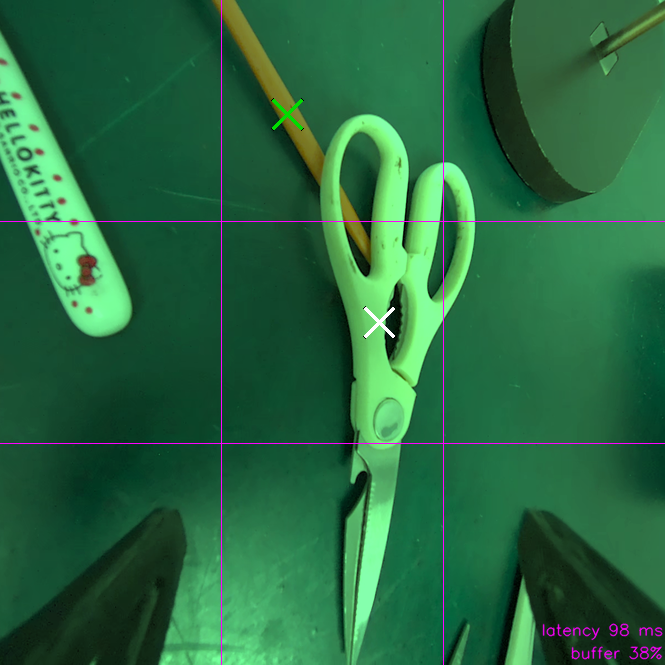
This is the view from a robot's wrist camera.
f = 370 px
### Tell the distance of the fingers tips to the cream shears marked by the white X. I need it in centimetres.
The gap from the gripper tips to the cream shears marked by the white X is around 7.0 cm.

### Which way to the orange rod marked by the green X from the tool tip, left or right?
Horizontally, the orange rod marked by the green X is offset from the gripper to the left.

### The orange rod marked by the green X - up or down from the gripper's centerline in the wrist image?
The gripper, to aim squarely at the orange rod marked by the green X, must move in the image up.

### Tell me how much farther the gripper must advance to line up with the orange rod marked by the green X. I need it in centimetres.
Only counting the approach direction, the orange rod marked by the green X is forward of the fingertip plane by 9.2 cm.

